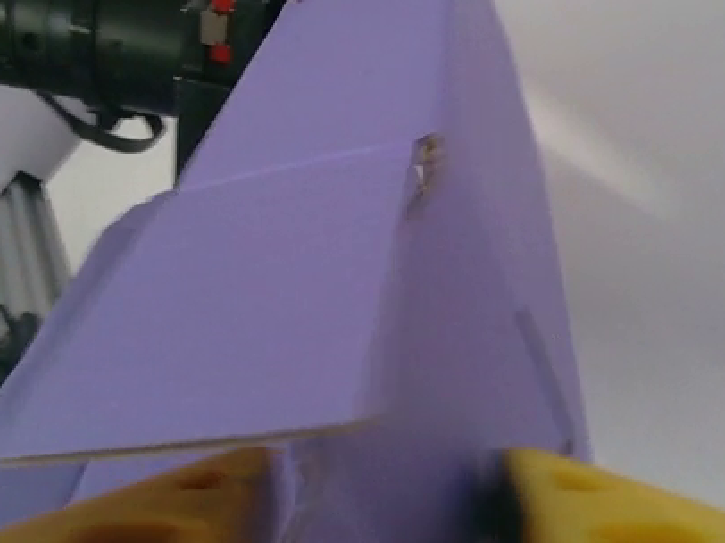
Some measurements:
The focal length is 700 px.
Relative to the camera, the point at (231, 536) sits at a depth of 3.0 inches.
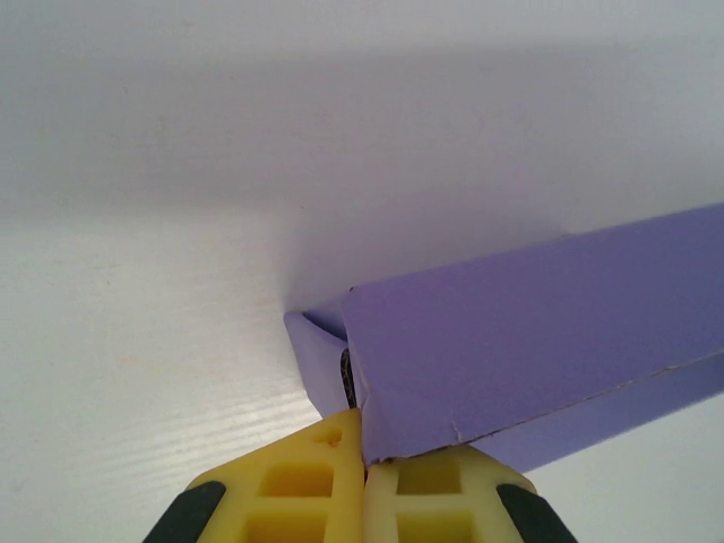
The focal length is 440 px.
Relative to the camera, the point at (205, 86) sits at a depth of 6.5 inches.
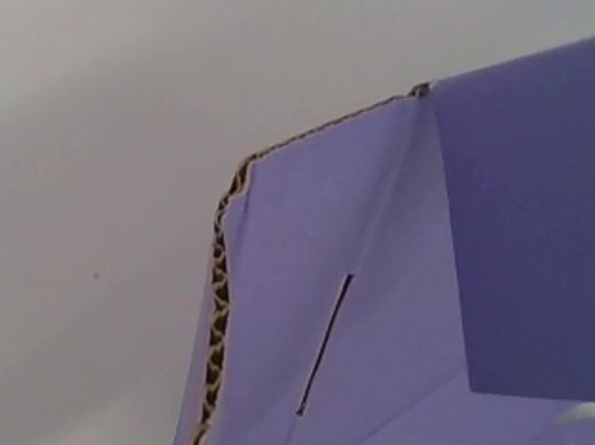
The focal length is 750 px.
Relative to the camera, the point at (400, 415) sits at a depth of 10.6 inches.
